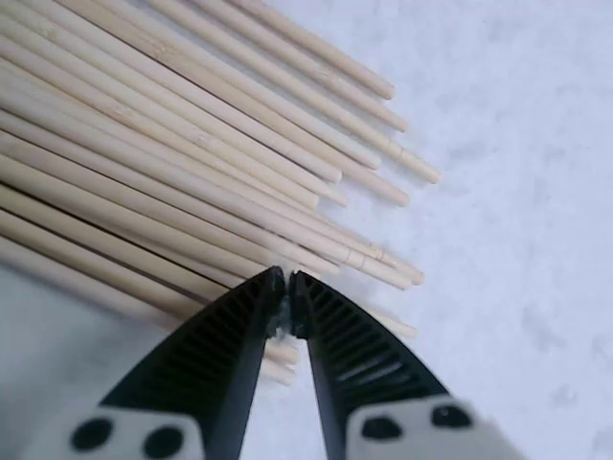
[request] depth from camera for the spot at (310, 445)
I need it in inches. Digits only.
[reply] 6.1
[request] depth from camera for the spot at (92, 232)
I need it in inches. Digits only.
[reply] 5.3
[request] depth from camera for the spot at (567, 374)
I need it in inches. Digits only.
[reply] 8.0
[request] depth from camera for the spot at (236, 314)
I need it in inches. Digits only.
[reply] 4.4
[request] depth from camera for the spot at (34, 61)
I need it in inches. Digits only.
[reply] 5.2
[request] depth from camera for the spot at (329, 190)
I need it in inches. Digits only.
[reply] 6.5
